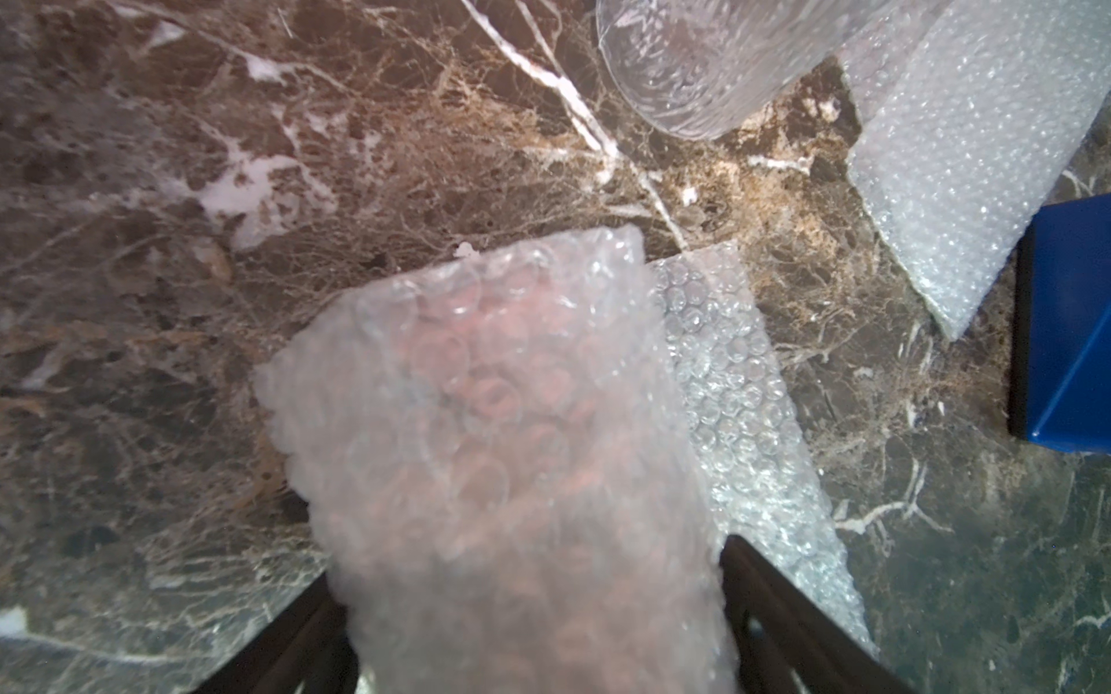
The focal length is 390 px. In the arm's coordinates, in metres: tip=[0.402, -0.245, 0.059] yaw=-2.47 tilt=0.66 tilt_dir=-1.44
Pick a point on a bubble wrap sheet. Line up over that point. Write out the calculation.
Bubble wrap sheet: at (970, 140)
Going straight down, the gripper lands at: (499, 501)
Offset right in the image ≈ 0.280 m
Offset up in the image ≈ 0.169 m
Image right, in the arm's axes = (cos(yaw), sin(yaw)) = (cos(-2.47), sin(-2.47)) = (-0.783, -0.622)
Image up, in the arm's axes = (-sin(yaw), cos(yaw)) = (0.622, -0.783)
Move = offset right · image right + offset up · image up = 0.280 · (-0.783, -0.622) + 0.169 · (0.622, -0.783) = (-0.114, -0.306) m
Target = tip + move = (0.402, -0.245) + (-0.114, -0.306) = (0.288, -0.551) m
Distance to move = √((-0.114)² + (-0.306)²) = 0.327 m
Lined up to begin with (within 0.02 m)? 0.327 ≥ 0.02, so no
